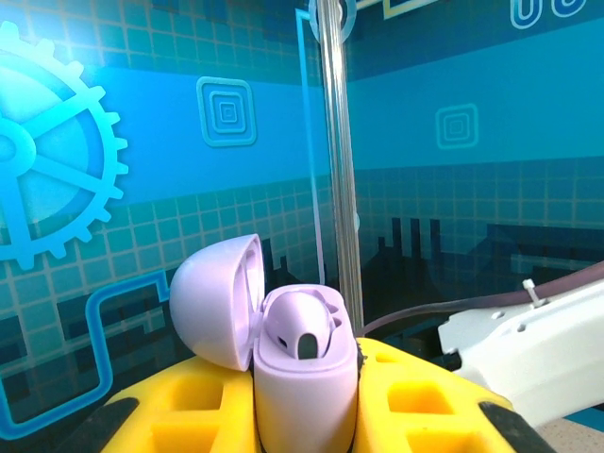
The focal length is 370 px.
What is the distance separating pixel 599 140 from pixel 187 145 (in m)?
0.621

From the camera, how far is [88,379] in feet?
1.633

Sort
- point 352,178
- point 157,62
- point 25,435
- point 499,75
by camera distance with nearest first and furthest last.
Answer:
point 25,435 → point 157,62 → point 499,75 → point 352,178

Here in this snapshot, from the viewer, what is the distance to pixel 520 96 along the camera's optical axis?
0.586 meters

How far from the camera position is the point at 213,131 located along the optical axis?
0.622 metres

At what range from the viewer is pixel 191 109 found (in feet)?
1.937

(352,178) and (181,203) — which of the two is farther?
(352,178)

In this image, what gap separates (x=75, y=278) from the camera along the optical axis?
1.586ft

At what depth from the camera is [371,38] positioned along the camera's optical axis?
0.742 metres

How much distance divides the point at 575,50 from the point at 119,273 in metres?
0.733

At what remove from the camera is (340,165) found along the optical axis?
0.825 metres

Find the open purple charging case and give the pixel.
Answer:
(304, 377)

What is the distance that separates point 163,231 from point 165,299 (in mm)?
107

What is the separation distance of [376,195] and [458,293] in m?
0.262

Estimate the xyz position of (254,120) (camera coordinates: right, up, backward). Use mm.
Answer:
(-88, 196, -682)

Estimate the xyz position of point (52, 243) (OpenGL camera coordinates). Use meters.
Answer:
(-0.317, -0.022, -0.463)

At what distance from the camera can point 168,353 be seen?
1.906ft

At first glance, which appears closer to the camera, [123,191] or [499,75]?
[123,191]
